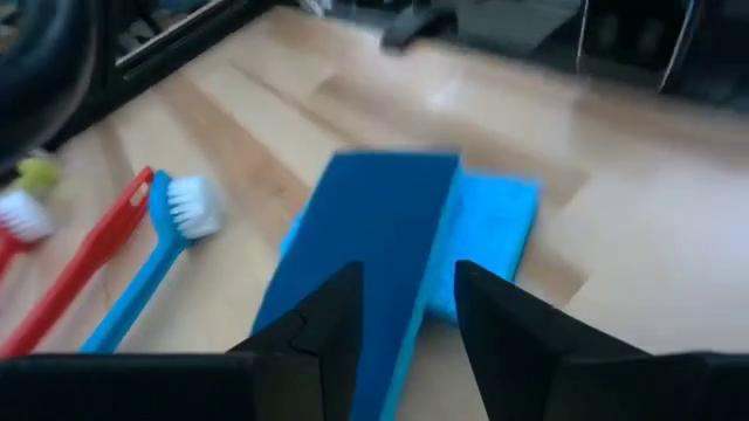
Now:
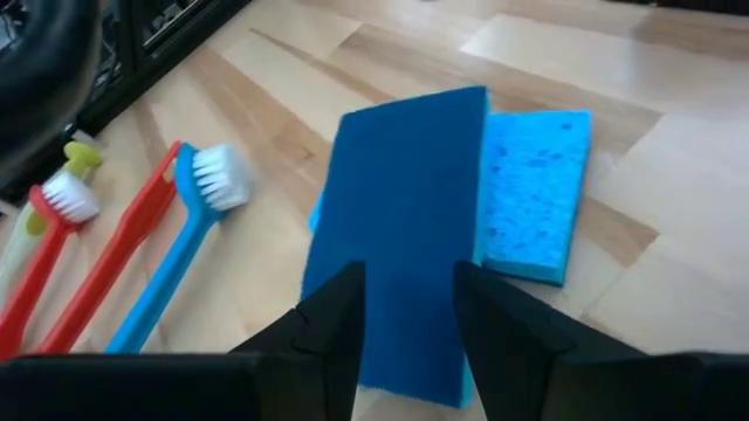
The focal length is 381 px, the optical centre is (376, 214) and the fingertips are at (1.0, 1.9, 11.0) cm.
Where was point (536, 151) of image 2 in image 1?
[490, 207]
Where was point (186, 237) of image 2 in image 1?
[156, 261]
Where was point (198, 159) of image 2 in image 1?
[173, 188]
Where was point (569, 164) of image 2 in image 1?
[518, 222]
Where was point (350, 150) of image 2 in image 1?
[333, 189]
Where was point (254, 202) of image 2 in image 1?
[225, 233]
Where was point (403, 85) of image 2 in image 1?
[374, 133]
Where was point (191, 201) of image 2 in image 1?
[163, 227]
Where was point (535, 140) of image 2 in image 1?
[490, 198]
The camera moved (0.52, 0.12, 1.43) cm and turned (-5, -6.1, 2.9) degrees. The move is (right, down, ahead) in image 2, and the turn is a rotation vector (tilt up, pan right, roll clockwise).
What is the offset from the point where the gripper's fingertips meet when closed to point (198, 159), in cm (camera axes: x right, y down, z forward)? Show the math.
Same point in image 1: (173, 188)
Lens distortion: small
Without the rotation = (173, 188) rotated by (5, 6.1, -2.9) degrees = (219, 165)
Disparity in x = 219 - 198 = 21 px
Pixels from centre = 219 - 376 = -157 px
Depth = (focal length · move right - pixels from centre · move ahead) / disparity = (381 · 0.52 - (-157) · 1.43) / 21 = (198.12 - (-224.51)) / 21 = 422.63 / 21 = 20.1 cm
Right of the camera = (x - centre x) · depth / focal length = (198 - 376) · 20.1 / 381 = -9.4 cm
Down from the camera = (y - centre y) · depth / focal length = (159 - 214) · 20.1 / 381 = -2.9 cm
Offset = (right, down, depth) - fingertips = (-9.4, -2.9, 20.1) - (1.0, 1.9, 11.0) = (-10.4, -4.8, 9.1) cm
Between the fingers? no
